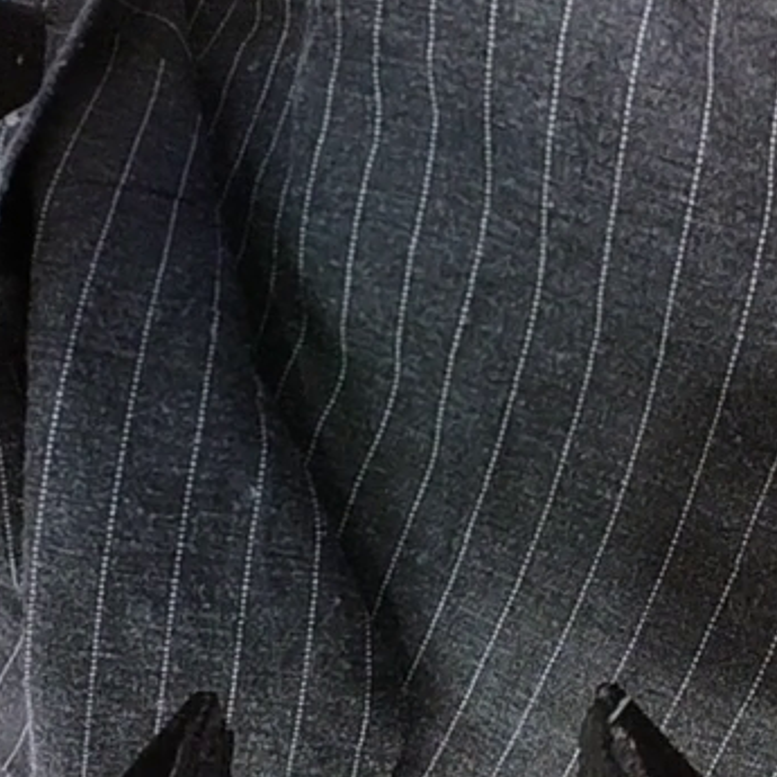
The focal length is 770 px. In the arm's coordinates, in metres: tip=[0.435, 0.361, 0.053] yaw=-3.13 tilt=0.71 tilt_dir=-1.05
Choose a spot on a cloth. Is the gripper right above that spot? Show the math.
Cloth: at (532, 273)
Going straight down, the gripper lands at: (492, 652)
Error right in the picture ≈ 0.013 m
Error up in the picture ≈ 0.066 m
Picture right, in the arm's axes = (cos(yaw), sin(yaw)) = (cos(-3.13), sin(-3.13)) = (-1.000, -0.012)
Picture up, in the arm's axes = (-sin(yaw), cos(yaw)) = (0.012, -1.000)
Move = error right × picture right + error up × picture up = 0.013 × (-1.000, -0.012) + 0.066 × (0.012, -1.000) = (-0.012, -0.066) m
New position = tip + move = (0.435, 0.361) + (-0.012, -0.066) = (0.423, 0.295) m
Distance to move = √((-0.012)² + (-0.066)²) = 0.067 m
Lined up (within 0.02 m)? 0.067 ≥ 0.02, so no
